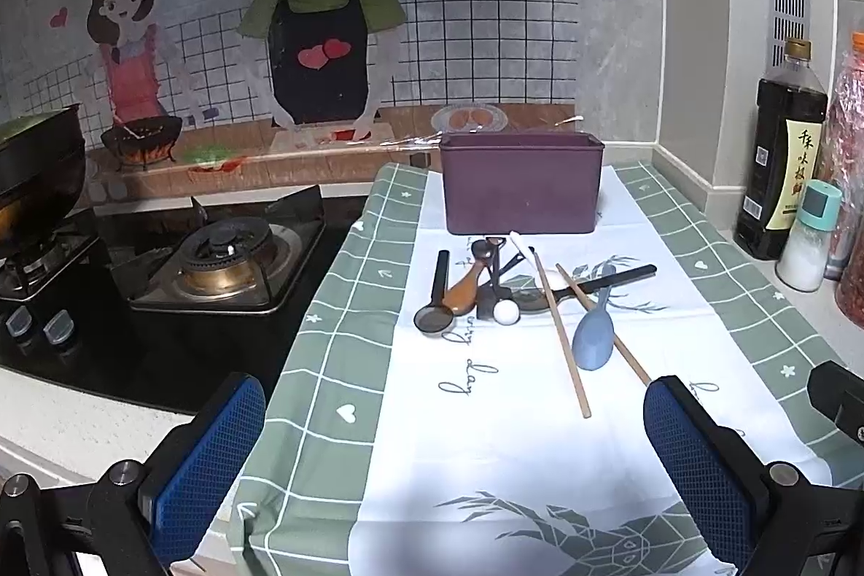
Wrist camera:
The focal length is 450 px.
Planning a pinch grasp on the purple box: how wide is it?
0.184 m
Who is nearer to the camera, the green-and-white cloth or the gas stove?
the green-and-white cloth
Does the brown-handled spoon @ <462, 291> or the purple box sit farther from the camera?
the purple box
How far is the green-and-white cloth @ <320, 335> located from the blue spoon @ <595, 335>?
0.226 m
